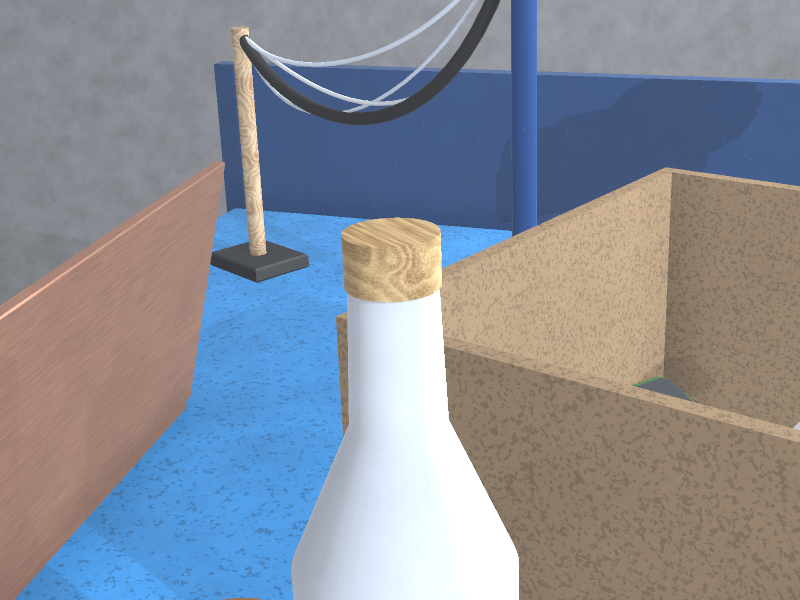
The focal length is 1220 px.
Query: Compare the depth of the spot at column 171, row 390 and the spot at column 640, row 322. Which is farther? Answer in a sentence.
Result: Ranking the spot at column 171, row 390 and the spot at column 640, row 322 by depth, the farther comes out as the spot at column 171, row 390.
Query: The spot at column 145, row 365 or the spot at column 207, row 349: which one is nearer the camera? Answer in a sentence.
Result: Of the spot at column 145, row 365 and the spot at column 207, row 349, the camera is closer to the spot at column 145, row 365.
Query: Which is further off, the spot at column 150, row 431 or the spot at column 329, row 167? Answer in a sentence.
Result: Comparing the spot at column 329, row 167 and the spot at column 150, row 431, the more distant object is the spot at column 329, row 167.
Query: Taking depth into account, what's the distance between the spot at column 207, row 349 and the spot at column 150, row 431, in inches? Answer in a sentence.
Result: Taking depth into account, the spot at column 207, row 349 and the spot at column 150, row 431 are 7.7 inches apart.
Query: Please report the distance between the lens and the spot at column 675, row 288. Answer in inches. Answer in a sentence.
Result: The z-distance from the camera to the spot at column 675, row 288 is 29.7 inches.
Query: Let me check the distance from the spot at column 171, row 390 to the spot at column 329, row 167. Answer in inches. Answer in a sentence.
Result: Between the spot at column 171, row 390 and the spot at column 329, row 167, the distance is 22.6 inches.
